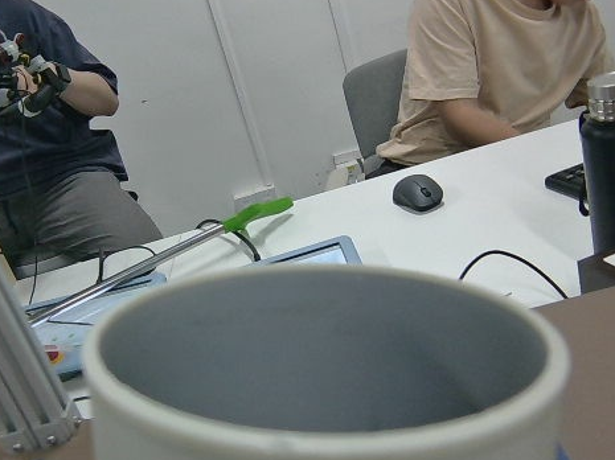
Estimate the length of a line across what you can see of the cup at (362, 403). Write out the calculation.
Physical size ≈ 7.8 cm
Edges: (93, 403), (560, 403)
Apparent size = 560 - 93 = 467 px
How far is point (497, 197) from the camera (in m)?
0.969
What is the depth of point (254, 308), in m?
0.151
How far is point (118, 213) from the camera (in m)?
1.392
